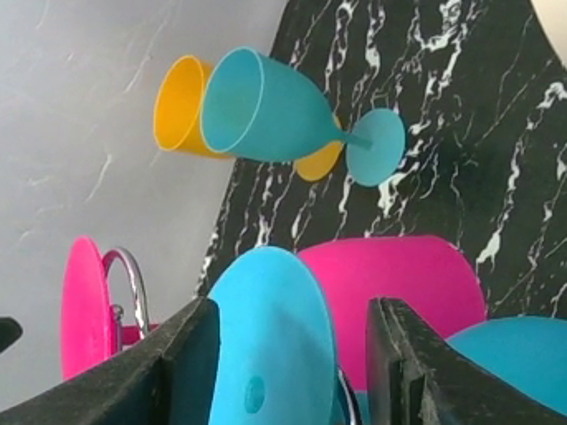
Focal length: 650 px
nearest to cam (the surface at <214, 318>|the surface at <295, 76>) = surface at <214, 318>
farther object (the surface at <199, 91> | the surface at <95, 295>) = surface at <199, 91>
distance camera to the surface at <445, 5> (cm) = 57.4
deeper of the surface at <445, 182> and the surface at <156, 78> = surface at <156, 78>
